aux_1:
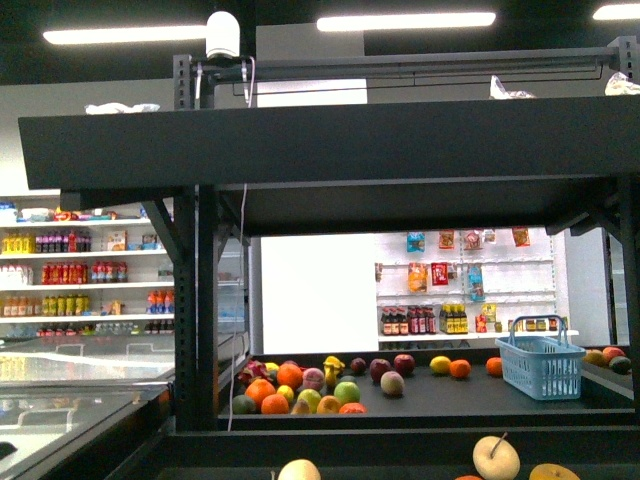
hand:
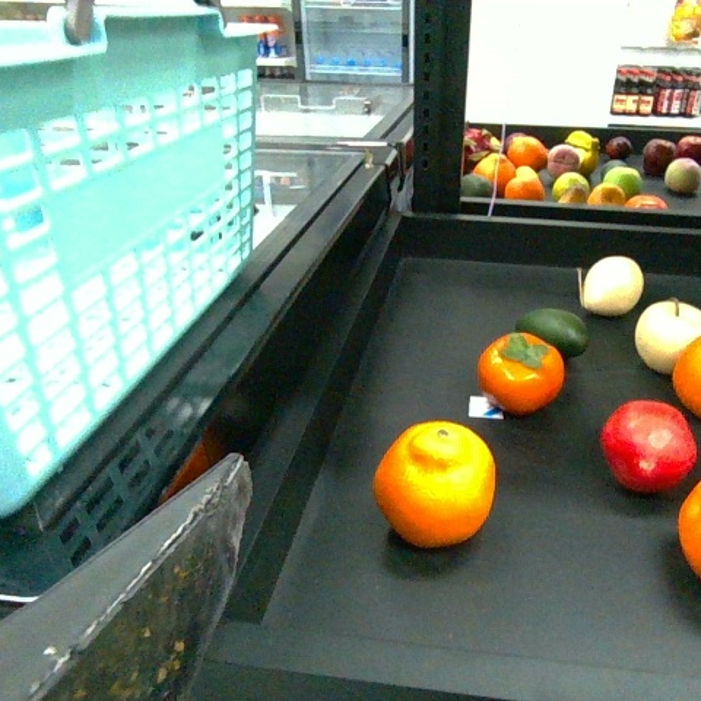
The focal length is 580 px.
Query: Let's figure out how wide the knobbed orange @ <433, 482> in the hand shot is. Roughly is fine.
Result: 10 cm
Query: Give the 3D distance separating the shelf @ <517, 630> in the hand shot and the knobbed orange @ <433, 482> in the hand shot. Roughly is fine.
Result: 12 cm
